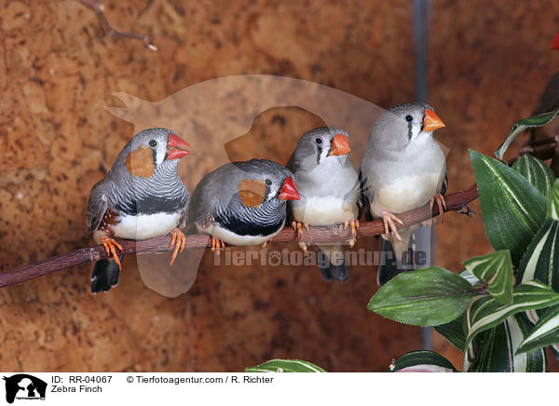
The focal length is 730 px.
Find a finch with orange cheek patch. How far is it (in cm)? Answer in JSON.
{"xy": [138, 201], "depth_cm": 40.3}
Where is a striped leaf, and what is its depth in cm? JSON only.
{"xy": [508, 205], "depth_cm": 34.5}
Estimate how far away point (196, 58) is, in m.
0.436
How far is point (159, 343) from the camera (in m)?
0.444
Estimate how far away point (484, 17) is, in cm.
46.2
